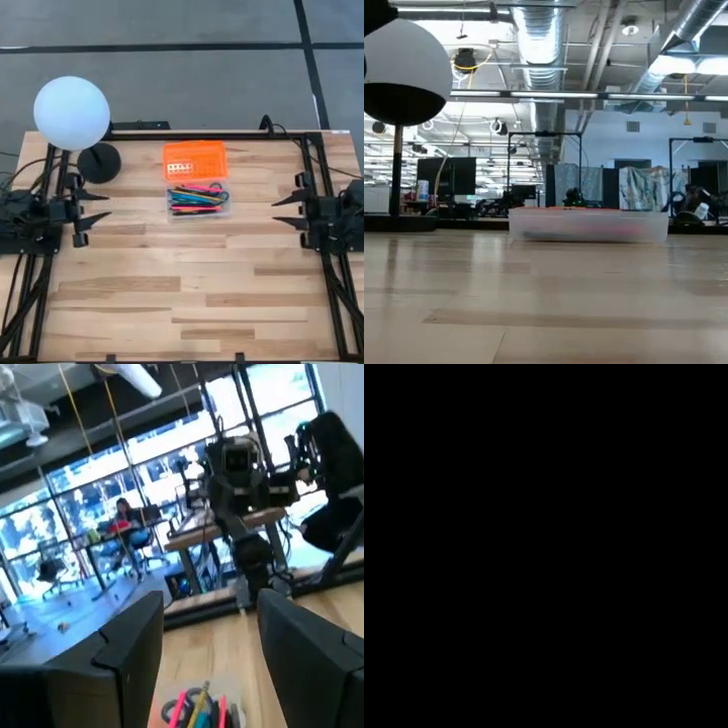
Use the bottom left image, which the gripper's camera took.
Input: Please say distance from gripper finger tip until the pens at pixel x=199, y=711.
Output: 14.8 inches
